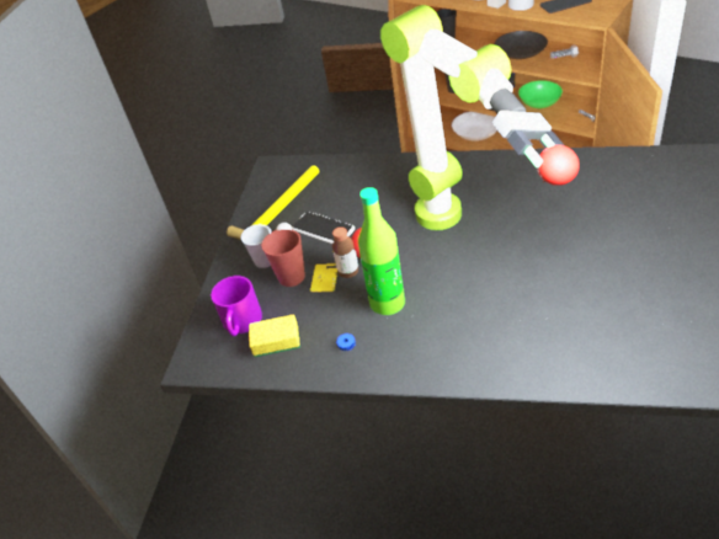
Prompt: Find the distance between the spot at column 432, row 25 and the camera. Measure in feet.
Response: 4.5

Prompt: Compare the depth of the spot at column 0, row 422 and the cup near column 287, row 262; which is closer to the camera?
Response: cup near column 287, row 262

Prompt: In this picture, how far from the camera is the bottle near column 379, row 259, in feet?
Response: 4.5

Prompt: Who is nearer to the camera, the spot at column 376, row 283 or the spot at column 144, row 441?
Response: spot at column 376, row 283

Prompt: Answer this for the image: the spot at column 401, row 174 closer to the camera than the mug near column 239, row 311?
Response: no

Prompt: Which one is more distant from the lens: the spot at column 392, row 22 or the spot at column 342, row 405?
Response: spot at column 342, row 405

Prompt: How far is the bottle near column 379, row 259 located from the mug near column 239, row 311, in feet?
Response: 1.1

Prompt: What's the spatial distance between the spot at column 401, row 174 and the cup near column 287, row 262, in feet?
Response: 1.5

